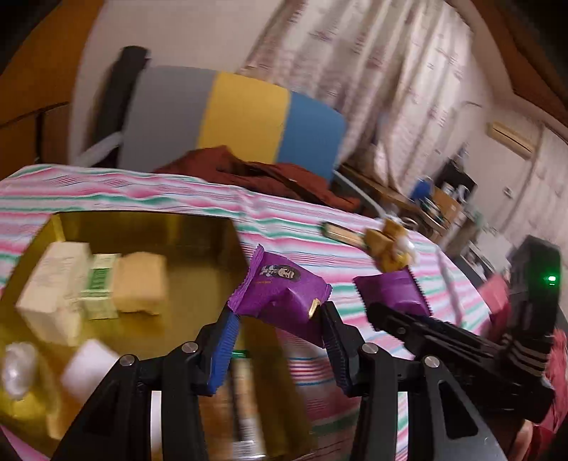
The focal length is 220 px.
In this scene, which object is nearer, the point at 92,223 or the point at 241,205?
the point at 92,223

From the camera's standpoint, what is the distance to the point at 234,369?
0.500 feet

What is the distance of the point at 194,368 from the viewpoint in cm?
6.6

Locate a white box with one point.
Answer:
(53, 284)

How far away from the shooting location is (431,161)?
1.693 m

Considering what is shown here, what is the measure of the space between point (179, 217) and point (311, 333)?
22.2cm

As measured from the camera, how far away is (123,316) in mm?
171

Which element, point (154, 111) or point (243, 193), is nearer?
point (243, 193)

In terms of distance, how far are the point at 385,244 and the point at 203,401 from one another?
0.449 m

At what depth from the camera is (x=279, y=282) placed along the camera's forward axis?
110 millimetres

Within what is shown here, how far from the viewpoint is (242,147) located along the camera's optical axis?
0.915 meters

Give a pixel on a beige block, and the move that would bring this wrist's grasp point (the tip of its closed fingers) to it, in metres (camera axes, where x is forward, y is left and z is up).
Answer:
[140,282], offset (0.046, 0.132, 0.001)

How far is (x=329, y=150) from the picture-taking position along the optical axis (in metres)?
1.087

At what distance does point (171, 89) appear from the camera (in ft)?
2.225

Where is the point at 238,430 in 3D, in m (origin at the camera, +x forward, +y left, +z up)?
(0.108, 0.028, -0.125)

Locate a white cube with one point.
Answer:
(89, 365)

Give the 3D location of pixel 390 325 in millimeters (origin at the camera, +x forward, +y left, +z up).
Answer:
(157, -93, -65)

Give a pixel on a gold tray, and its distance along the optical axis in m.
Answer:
[149,227], 0.247 m

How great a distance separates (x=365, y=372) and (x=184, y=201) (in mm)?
385

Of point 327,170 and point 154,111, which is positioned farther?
point 327,170

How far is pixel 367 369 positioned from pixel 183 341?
0.174 meters
